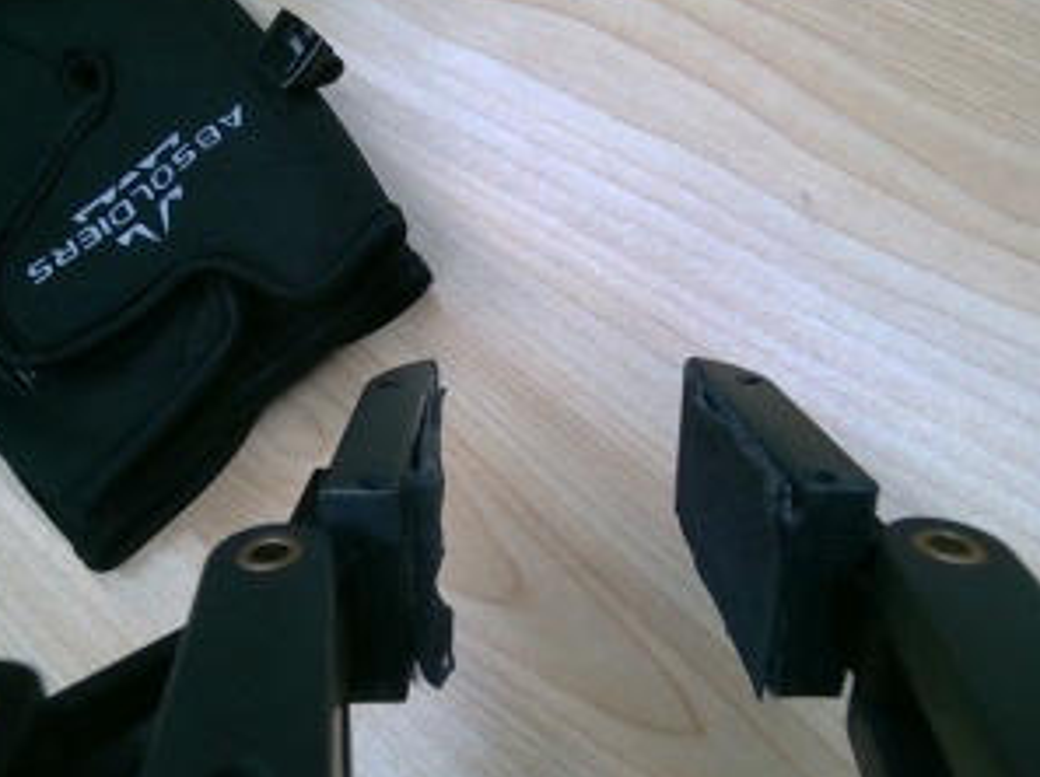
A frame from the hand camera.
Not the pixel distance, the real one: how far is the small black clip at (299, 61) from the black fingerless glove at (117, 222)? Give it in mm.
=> 47 mm
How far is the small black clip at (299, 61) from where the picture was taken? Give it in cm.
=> 14.7 cm
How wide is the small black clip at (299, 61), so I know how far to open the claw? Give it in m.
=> 0.016 m
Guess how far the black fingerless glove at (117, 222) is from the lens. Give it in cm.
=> 14.3 cm
